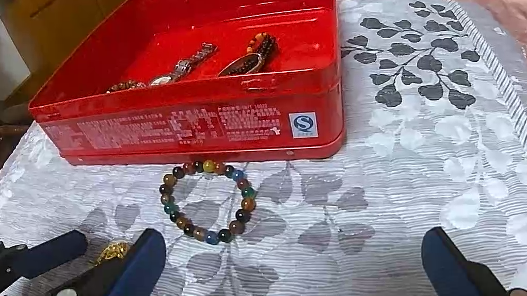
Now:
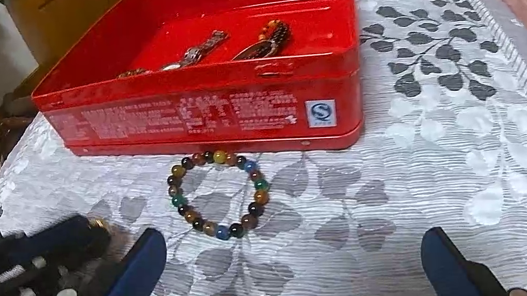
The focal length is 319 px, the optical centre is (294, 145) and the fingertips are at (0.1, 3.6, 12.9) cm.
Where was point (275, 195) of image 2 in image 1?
[261, 202]
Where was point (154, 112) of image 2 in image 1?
[146, 124]
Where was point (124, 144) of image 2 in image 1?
[118, 154]
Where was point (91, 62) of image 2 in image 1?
[85, 73]
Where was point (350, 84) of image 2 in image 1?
[331, 97]
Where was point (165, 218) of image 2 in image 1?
[158, 225]
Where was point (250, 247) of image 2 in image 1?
[237, 251]
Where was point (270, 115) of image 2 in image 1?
[255, 127]
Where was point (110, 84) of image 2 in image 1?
[104, 98]
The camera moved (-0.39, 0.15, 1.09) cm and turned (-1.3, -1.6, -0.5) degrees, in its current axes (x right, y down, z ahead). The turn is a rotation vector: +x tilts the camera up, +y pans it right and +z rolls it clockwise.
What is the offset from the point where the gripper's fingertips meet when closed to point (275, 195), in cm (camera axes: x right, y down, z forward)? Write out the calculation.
Match in image 1: (261, 202)
Lens distortion: small
With the camera's turn undone = (261, 202) rotated by (1.3, 1.6, 0.5) degrees = (270, 194)
Shift in x = 270 - 275 = -5 px, too small to triangulate
Estimated depth ≈ 17.8 cm
Right of the camera = (x - centre x) × depth / focal length = (275 - 294) × 17.8 / 319 = -1.1 cm
Down from the camera = (y - centre y) × depth / focal length = (195 - 145) × 17.8 / 319 = 2.8 cm
From the fingertips = (right, down, depth) - fingertips = (-1.1, 2.8, 17.8) - (0.1, 3.6, 12.9) = (-1.2, -0.8, 4.9) cm
Between the fingers? no
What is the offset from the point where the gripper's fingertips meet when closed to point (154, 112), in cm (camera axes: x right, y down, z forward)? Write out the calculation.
Match in image 1: (146, 124)
Lens distortion: too large to triangulate
Estimated depth ≈ 18.0 cm
Right of the camera ≈ -8.6 cm
Down from the camera ≈ -2.0 cm
From the fingertips = (right, down, depth) - fingertips = (-8.6, -2.0, 18.0) - (0.1, 3.6, 12.9) = (-8.7, -5.6, 5.1) cm
Between the fingers? no
